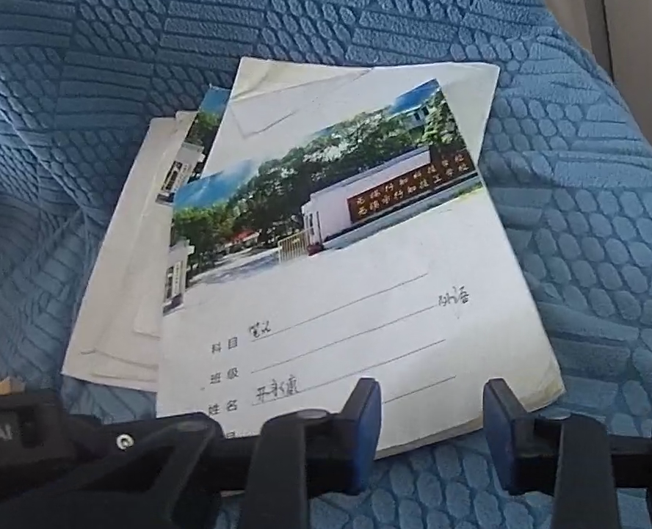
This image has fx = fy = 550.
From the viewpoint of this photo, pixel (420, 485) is 6.9 inches away.
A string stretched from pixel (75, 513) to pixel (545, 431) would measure 3.1 inches.
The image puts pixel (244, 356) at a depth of 9.1 inches.
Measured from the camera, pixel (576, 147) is 9.2 inches away.
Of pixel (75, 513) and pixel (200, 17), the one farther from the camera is pixel (200, 17).
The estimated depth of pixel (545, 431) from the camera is 3.6 inches.
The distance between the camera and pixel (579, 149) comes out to 9.1 inches.
